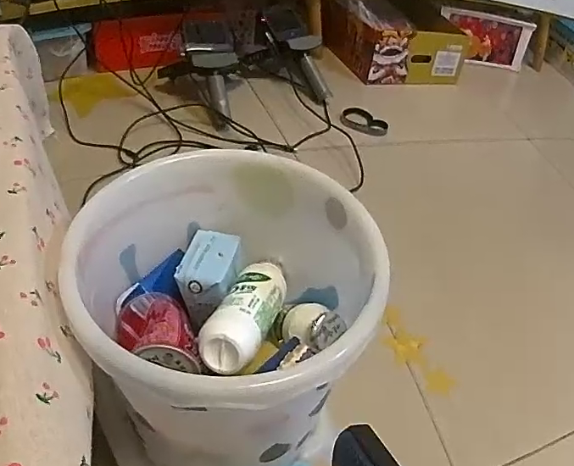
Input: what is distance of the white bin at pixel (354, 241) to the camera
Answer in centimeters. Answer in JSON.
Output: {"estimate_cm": 32.2}
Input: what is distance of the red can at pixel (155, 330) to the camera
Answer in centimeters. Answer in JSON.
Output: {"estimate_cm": 30.1}
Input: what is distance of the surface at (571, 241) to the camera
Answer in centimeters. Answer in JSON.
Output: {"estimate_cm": 86.2}
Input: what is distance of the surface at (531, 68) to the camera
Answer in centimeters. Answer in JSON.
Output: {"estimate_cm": 141.3}
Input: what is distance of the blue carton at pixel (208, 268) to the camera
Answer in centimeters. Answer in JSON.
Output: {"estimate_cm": 35.7}
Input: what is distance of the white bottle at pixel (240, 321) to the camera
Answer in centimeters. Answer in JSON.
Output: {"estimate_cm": 31.1}
